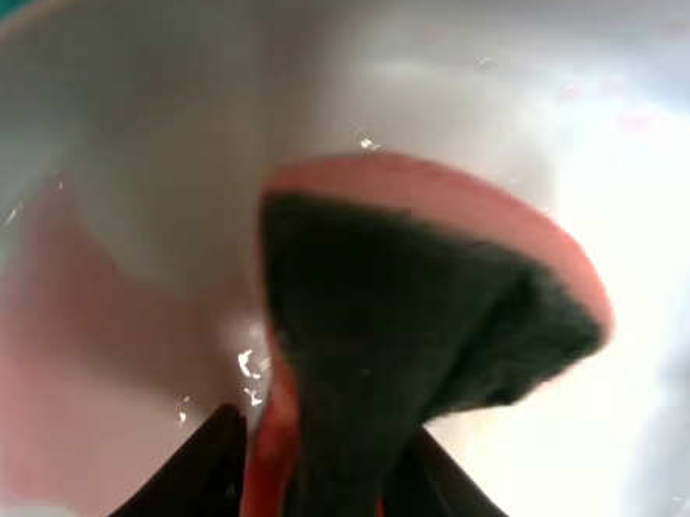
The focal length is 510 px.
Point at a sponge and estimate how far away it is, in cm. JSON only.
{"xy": [438, 304], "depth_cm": 9.1}
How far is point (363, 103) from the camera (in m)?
0.082
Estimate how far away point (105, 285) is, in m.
0.088
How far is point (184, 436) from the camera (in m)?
0.097
